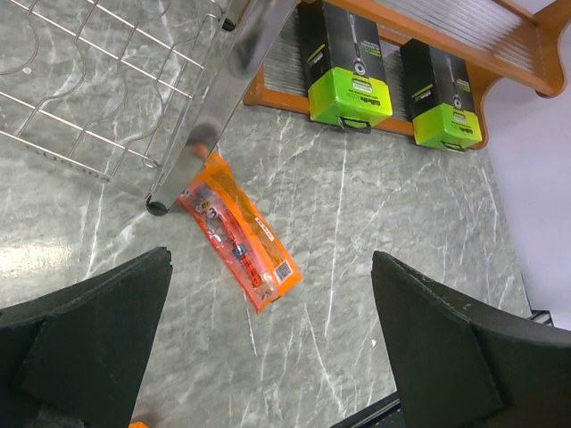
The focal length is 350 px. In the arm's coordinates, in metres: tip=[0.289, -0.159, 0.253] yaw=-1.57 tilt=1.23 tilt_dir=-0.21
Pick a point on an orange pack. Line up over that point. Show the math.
Orange pack: at (233, 223)
Going straight down, the gripper lands at: (155, 291)
Error right in the image ≈ 0.068 m
Error up in the image ≈ 0.074 m
Image right, in the arm's axes = (cos(yaw), sin(yaw)) = (cos(-1.57), sin(-1.57)) = (0.001, -1.000)
Image up, in the arm's axes = (-sin(yaw), cos(yaw)) = (1.000, 0.001)
Move = error right × image right + error up × image up = 0.068 × (0.001, -1.000) + 0.074 × (1.000, 0.001) = (0.074, -0.068) m
Goal = tip + move = (0.289, -0.159) + (0.074, -0.068) = (0.363, -0.227) m
Length of the move = √(0.074² + (-0.068)²) = 0.100 m
Lined up before moving (within 0.02 m)? 0.100 ≥ 0.02, so no
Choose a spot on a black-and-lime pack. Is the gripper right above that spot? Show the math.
Black-and-lime pack: at (343, 67)
Going straight down, the gripper lands at: (155, 291)
Error right in the image ≈ 0.175 m
Error up in the image ≈ 0.279 m
Image right, in the arm's axes = (cos(yaw), sin(yaw)) = (cos(-1.57), sin(-1.57)) = (0.001, -1.000)
Image up, in the arm's axes = (-sin(yaw), cos(yaw)) = (1.000, 0.001)
Move = error right × image right + error up × image up = 0.175 × (0.001, -1.000) + 0.279 × (1.000, 0.001) = (0.279, -0.175) m
Goal = tip + move = (0.289, -0.159) + (0.279, -0.175) = (0.568, -0.334) m
Length of the move = √(0.279² + (-0.175)²) = 0.329 m
Lined up (within 0.02 m)? 0.329 ≥ 0.02, so no
